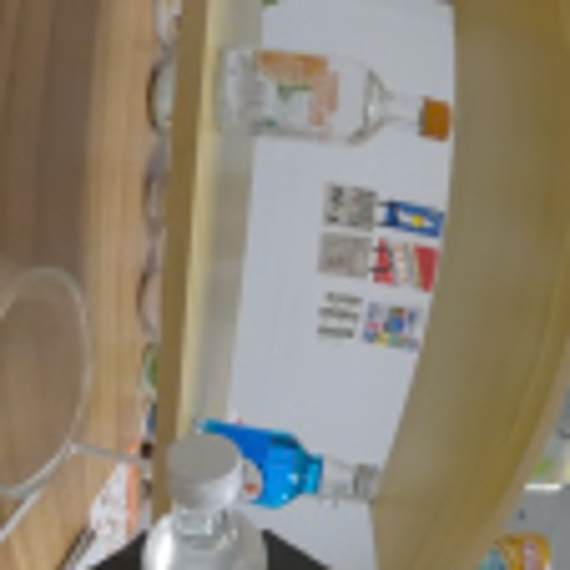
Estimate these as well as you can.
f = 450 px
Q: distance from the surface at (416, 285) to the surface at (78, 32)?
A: 191.8 centimetres
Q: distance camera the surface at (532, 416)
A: 17.6 centimetres
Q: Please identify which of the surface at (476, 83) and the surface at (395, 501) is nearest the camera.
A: the surface at (476, 83)
